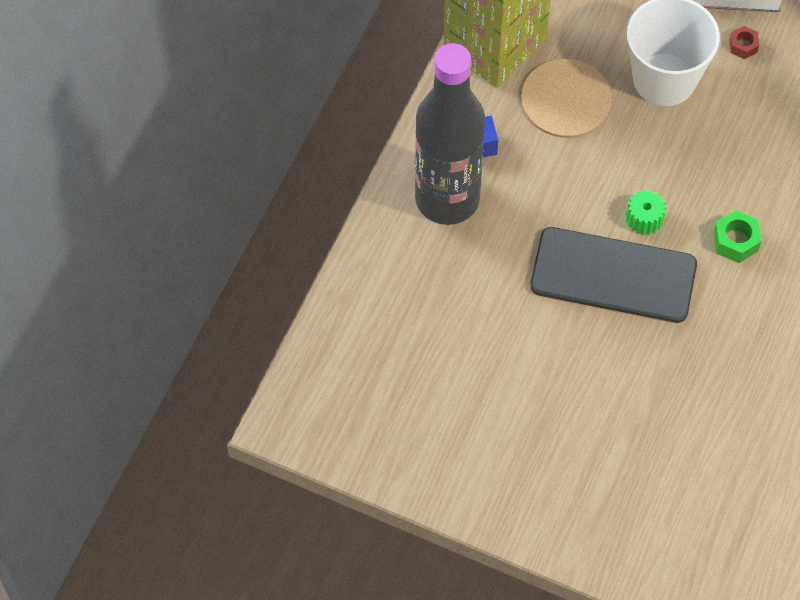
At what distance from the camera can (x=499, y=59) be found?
6.683ft

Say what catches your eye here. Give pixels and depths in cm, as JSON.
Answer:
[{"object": "bottle", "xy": [449, 142], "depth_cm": 188.9}, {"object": "phone", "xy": [614, 274], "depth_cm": 198.3}]

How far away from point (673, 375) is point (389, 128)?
1.236m

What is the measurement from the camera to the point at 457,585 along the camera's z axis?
2809mm

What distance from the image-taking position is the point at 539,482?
190.1 cm

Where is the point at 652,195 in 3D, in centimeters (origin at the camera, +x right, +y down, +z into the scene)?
(23.0, -9.5, 200.2)

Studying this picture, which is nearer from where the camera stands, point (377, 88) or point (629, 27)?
point (629, 27)

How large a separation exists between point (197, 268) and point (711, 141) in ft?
3.187

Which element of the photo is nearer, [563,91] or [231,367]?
[563,91]

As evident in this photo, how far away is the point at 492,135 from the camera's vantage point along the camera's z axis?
202.7 cm

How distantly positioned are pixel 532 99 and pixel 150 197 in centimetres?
64.1

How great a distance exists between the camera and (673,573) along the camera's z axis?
1864mm

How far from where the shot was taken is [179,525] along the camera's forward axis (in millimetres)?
2846

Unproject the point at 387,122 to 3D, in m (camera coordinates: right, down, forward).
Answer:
(-0.018, -0.251, 3.120)

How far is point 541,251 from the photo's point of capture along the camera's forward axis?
1994mm

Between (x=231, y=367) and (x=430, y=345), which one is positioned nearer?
(x=430, y=345)

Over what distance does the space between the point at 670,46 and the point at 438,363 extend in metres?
0.394

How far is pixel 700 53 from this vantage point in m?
2.061
